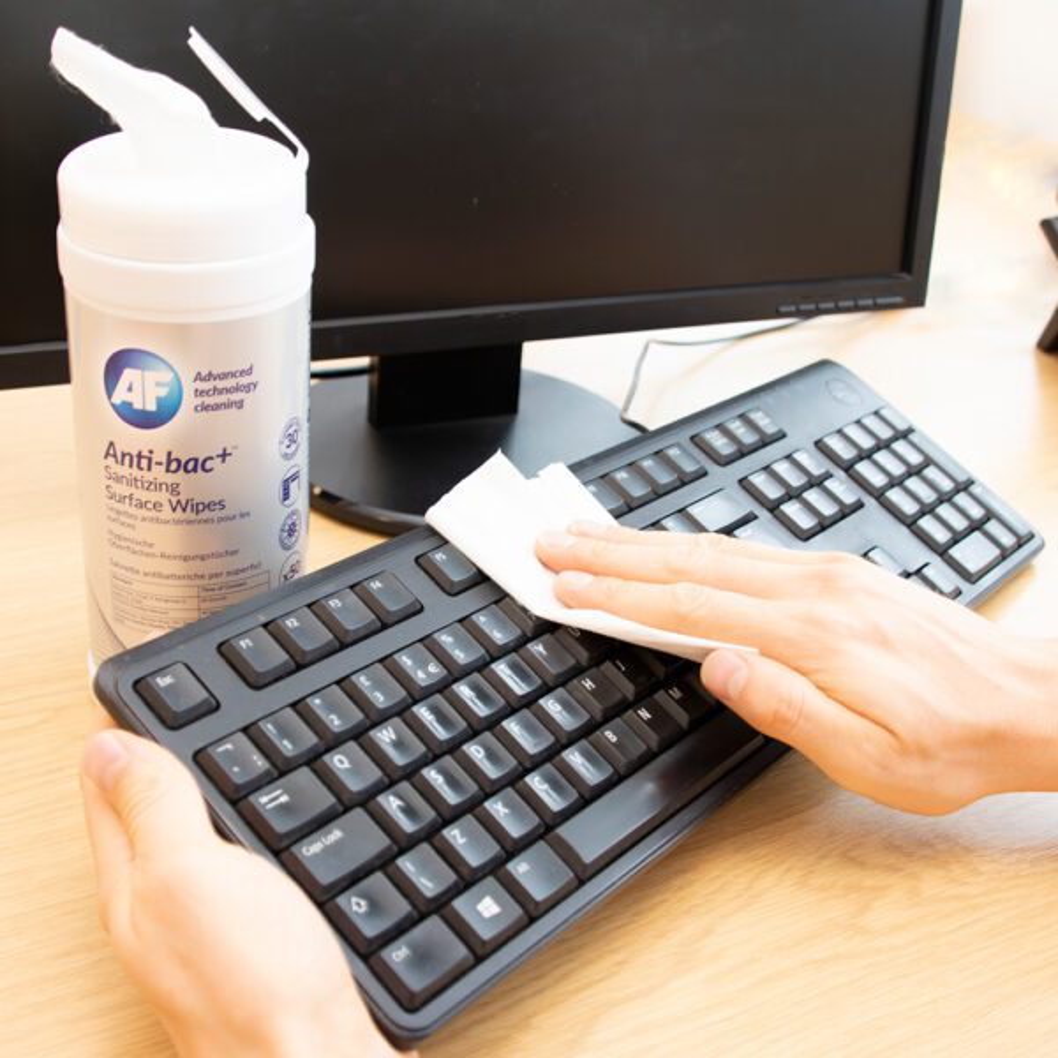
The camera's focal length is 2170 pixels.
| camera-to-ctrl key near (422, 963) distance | 65.4 cm |
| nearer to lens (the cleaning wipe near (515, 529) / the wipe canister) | the wipe canister |
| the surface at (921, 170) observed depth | 97.2 cm |
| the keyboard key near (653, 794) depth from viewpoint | 72.7 cm |
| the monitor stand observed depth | 94.3 cm |
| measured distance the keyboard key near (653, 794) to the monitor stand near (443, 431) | 26.5 cm |
